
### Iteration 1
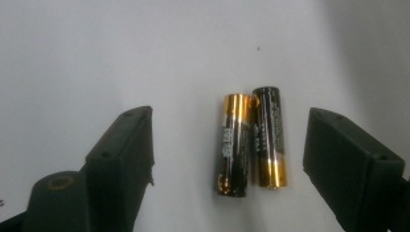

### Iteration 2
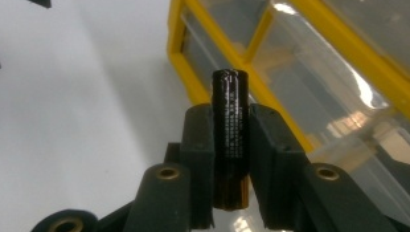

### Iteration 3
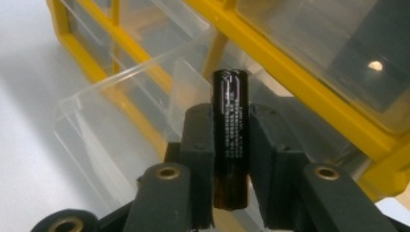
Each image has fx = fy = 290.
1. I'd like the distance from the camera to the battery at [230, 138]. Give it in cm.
9.4
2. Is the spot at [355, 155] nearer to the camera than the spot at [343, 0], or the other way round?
spot at [343, 0]
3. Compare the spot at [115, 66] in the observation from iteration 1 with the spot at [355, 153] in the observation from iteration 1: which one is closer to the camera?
spot at [355, 153] in the observation from iteration 1
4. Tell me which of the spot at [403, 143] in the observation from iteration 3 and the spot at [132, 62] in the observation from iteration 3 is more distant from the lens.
spot at [132, 62] in the observation from iteration 3
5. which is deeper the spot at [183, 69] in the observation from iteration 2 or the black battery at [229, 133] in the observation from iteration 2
spot at [183, 69] in the observation from iteration 2
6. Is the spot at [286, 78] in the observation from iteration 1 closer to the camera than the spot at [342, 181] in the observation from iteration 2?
No
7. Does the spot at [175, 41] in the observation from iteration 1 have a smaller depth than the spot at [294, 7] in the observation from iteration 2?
Yes
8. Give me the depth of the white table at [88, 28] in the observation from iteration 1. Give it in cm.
15.4
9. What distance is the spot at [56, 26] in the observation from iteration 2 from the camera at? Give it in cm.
41.8
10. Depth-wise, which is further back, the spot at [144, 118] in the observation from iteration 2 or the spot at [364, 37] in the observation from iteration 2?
spot at [144, 118] in the observation from iteration 2
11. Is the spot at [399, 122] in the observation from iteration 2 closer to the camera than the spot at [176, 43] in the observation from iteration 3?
Yes
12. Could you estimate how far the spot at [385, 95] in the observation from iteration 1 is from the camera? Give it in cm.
15.9
